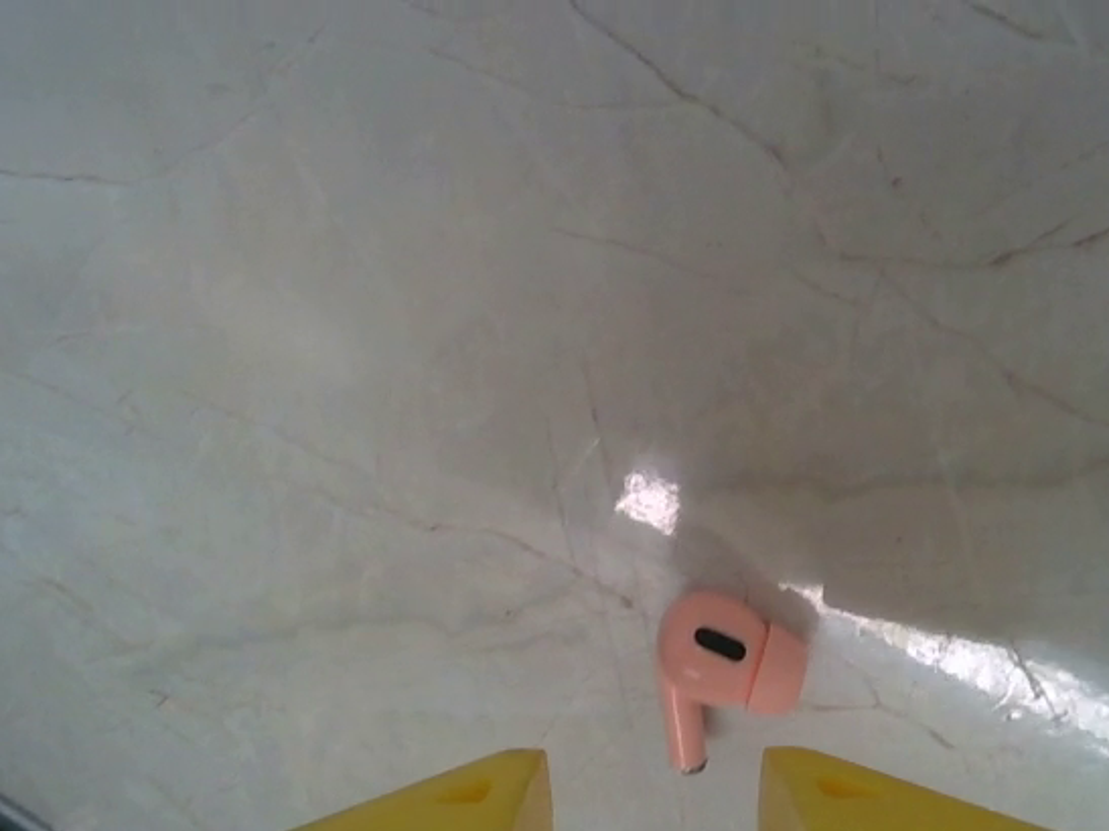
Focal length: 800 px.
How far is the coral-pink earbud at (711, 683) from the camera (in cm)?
11.3
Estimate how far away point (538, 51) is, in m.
0.10
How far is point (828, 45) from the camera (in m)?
0.09
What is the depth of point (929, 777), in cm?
11.7
